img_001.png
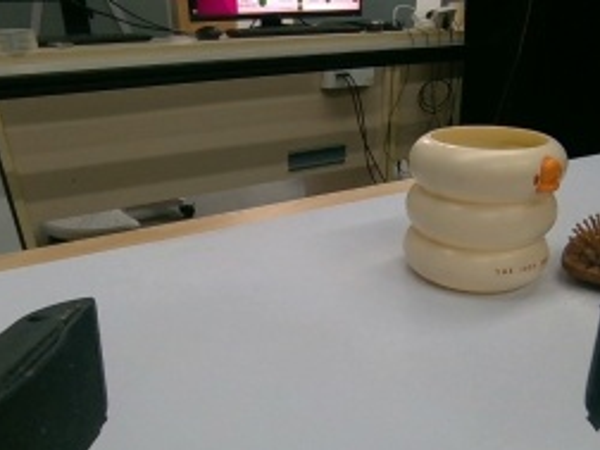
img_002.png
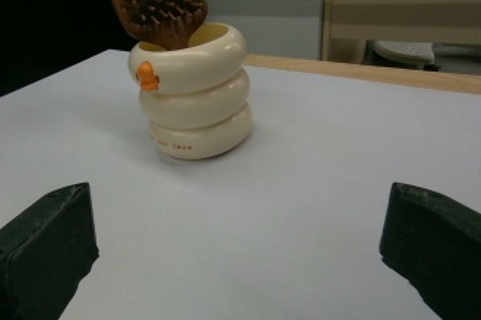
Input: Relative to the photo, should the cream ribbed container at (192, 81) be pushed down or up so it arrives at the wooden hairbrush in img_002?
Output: up
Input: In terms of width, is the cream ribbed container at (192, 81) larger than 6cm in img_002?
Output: yes
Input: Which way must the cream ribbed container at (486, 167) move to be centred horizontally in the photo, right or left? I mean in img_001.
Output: left
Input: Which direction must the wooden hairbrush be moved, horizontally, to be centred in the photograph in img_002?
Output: right
